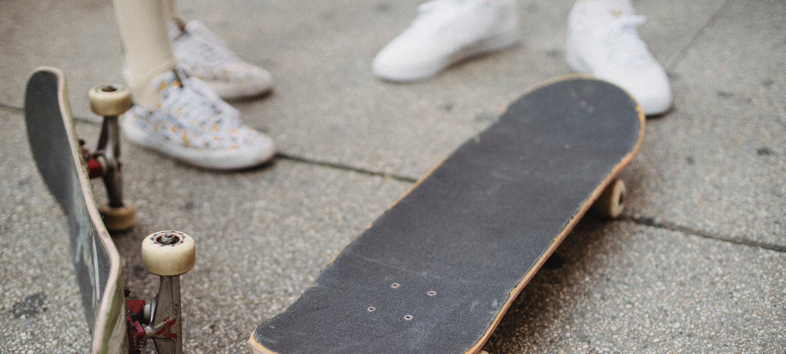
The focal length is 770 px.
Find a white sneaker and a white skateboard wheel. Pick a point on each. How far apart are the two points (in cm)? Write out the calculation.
White sneaker: at (196, 127), depth ≈ 120.1 cm
White skateboard wheel: at (168, 253), depth ≈ 74.2 cm
Difference across the image ≈ 17.7 cm
Depth difference = 120.1 − 74.2 = 45.9 cm
Total distance = √(difference across the image² + depth difference²) = √(17.7² + 45.9²) = 49.2 cm
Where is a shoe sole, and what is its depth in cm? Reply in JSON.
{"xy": [199, 155], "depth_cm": 120.3}
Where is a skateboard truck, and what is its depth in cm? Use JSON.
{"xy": [109, 155], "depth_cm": 100.6}
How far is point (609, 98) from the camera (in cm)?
120.0
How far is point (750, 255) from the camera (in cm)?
101.6
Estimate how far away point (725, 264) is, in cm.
100.5
